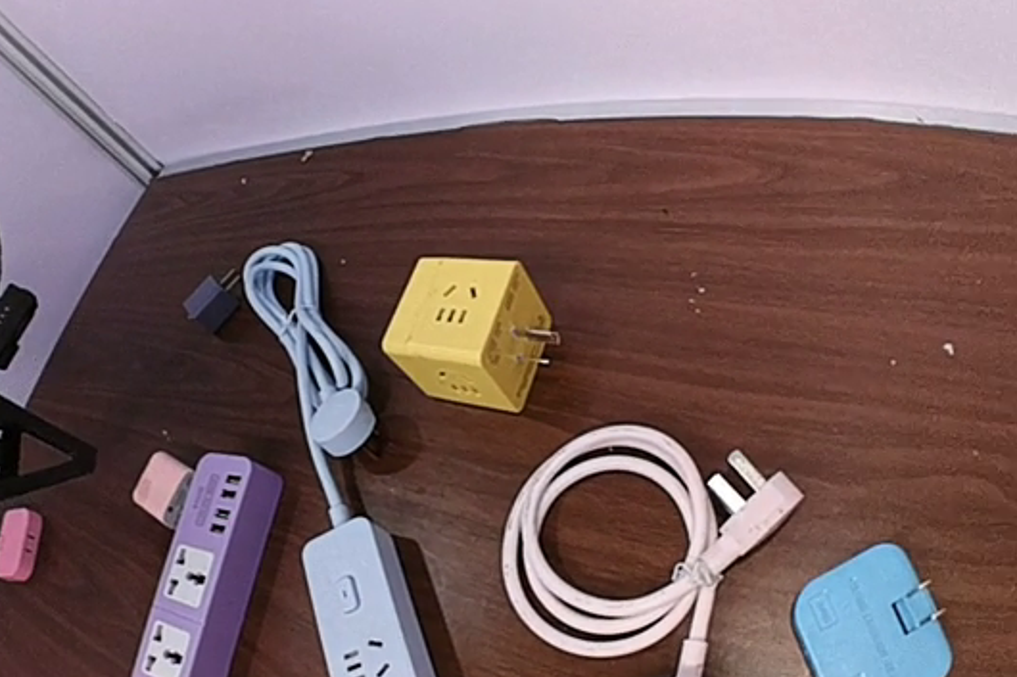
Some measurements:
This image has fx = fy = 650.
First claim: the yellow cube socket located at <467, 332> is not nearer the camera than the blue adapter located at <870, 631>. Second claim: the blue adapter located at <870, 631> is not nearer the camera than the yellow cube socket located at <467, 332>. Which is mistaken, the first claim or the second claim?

the second claim

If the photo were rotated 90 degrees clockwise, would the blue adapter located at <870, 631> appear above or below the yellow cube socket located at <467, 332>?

below

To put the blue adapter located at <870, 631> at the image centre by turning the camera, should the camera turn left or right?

right

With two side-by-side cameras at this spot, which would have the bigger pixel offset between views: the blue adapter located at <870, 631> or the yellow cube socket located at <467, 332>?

the blue adapter

